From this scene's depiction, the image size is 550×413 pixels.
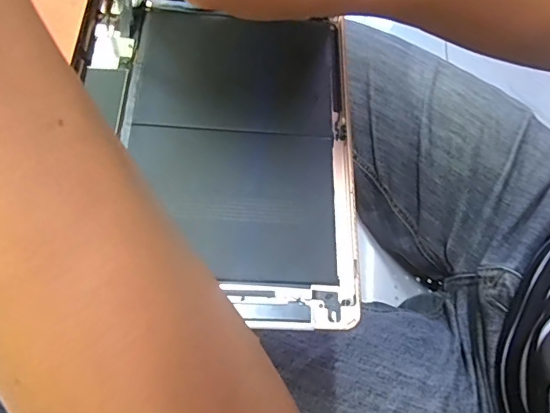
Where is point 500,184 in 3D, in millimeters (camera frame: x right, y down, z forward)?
(227, -22, 467)

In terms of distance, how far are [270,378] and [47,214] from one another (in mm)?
110

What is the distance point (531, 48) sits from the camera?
256 mm

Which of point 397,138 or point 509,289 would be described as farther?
point 397,138

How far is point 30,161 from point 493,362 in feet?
1.245

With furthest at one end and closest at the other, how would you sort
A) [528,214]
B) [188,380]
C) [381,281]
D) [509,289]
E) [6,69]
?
[381,281] > [528,214] > [509,289] > [188,380] > [6,69]

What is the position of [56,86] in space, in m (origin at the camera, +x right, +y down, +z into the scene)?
(-0.054, -0.029, 0.114)

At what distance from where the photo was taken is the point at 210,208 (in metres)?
0.264

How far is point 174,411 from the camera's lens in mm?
121

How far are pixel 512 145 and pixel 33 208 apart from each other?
483mm

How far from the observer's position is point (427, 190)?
50.2 cm

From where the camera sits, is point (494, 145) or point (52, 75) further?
point (494, 145)

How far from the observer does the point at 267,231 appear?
10.31 inches

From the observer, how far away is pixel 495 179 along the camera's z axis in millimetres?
472

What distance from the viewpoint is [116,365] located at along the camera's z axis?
115 mm

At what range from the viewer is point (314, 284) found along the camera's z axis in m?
0.251

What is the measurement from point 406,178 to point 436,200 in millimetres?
43

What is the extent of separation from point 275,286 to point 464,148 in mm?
329

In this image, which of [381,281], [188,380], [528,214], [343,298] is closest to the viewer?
[188,380]

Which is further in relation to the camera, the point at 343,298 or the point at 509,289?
the point at 509,289

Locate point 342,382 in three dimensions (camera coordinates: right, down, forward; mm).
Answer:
(53, 137, 357)

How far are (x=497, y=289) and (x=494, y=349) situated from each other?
0.050 meters

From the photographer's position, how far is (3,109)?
0.341 feet
